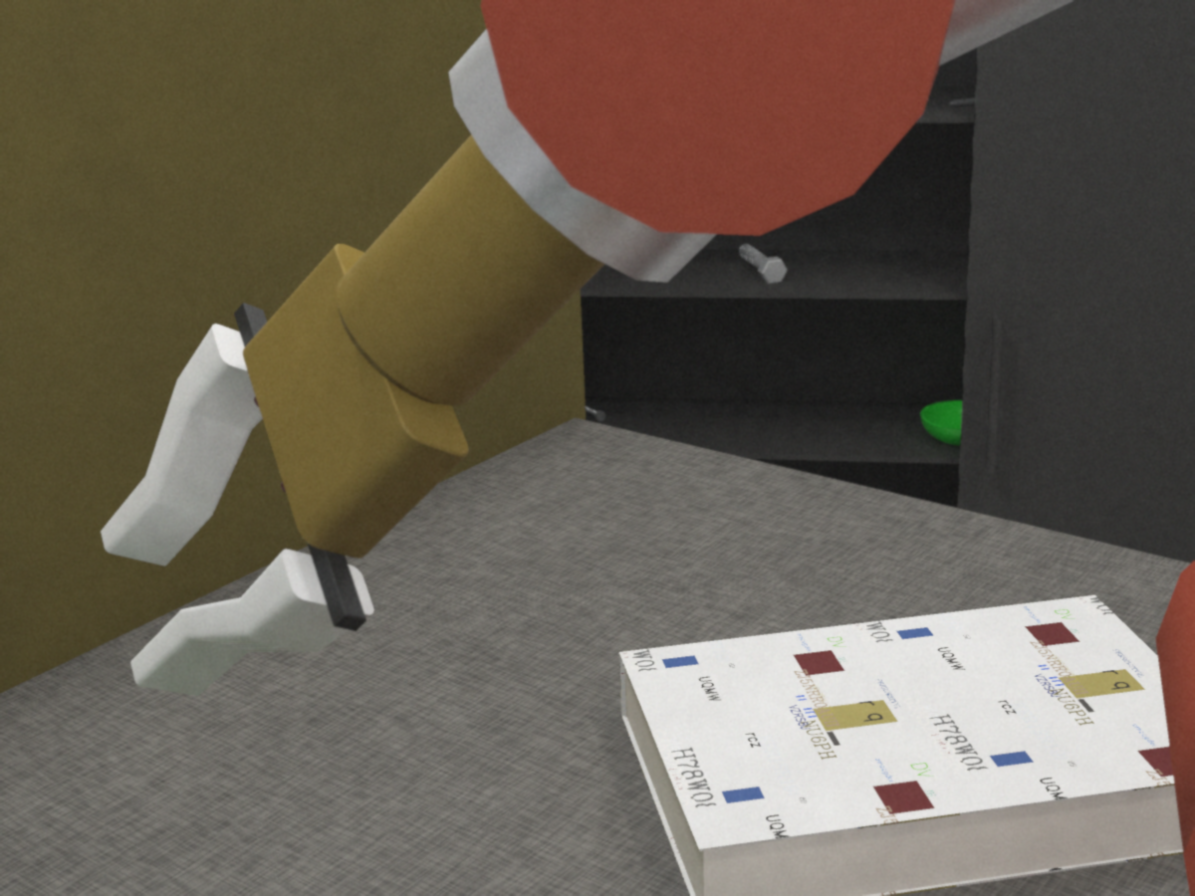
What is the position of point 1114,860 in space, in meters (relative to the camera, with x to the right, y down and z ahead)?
(0.208, 0.166, 0.680)

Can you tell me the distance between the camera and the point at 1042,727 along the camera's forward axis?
71.3 centimetres

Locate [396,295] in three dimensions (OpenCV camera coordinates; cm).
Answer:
(-5.4, -4.1, 45.2)

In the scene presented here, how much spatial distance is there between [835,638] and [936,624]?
0.166 feet

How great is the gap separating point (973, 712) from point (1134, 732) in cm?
6.6

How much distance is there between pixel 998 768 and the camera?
26.99 inches

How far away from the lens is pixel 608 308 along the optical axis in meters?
1.945

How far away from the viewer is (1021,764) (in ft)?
2.256

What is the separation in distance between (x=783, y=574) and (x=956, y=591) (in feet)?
0.310

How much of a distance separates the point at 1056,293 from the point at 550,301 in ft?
4.291

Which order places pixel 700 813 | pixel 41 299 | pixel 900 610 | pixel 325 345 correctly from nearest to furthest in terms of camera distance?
pixel 325 345 → pixel 700 813 → pixel 41 299 → pixel 900 610

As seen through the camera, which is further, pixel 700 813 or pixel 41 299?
pixel 41 299

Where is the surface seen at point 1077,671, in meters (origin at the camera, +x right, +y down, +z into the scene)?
(0.215, 0.100, 0.756)

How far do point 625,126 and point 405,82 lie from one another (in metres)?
0.626

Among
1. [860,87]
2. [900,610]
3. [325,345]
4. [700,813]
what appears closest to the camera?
[860,87]

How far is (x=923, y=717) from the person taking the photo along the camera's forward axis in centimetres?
72.5

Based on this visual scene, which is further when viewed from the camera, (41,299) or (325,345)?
(41,299)

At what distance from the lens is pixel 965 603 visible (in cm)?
89.7

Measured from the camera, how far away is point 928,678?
0.755 m

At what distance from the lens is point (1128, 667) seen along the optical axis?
758 mm

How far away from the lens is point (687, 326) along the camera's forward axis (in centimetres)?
193.8

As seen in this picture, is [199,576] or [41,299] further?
[199,576]

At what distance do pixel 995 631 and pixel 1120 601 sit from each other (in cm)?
13.3
